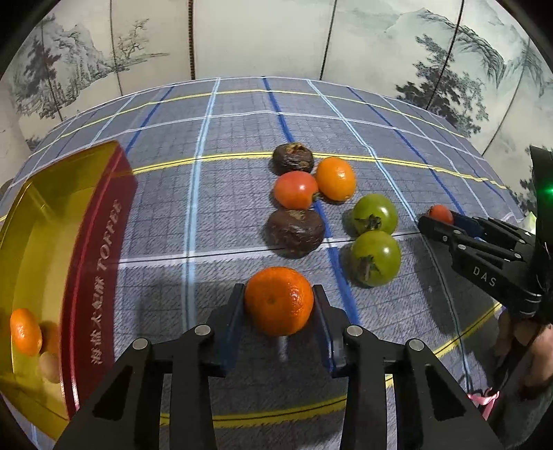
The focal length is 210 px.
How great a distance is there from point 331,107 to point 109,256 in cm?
37.1

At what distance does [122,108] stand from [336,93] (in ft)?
1.48

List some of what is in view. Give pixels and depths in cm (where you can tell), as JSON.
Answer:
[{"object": "mandarin", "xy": [25, 331]}, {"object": "red tomato", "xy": [296, 189], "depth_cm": 15.0}, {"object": "orange fruit", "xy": [336, 178], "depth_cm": 16.0}]

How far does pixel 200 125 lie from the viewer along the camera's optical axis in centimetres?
24.1

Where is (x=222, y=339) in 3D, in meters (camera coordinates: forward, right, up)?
(0.072, -0.021, -0.040)

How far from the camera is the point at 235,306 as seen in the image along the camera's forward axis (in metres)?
0.09

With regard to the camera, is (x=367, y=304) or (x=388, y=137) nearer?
(x=367, y=304)

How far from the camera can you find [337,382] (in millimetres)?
101

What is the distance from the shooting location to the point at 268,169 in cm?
19.7

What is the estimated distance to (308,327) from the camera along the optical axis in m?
0.12

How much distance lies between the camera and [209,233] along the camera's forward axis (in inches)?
5.98

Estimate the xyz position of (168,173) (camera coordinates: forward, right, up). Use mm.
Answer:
(185, -107, 60)

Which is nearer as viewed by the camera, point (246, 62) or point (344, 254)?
point (344, 254)

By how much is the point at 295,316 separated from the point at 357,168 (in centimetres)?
18.2

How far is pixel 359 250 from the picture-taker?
127 millimetres

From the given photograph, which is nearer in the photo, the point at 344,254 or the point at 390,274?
the point at 390,274

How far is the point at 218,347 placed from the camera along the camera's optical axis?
0.225ft

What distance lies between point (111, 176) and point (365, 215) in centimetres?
19.4
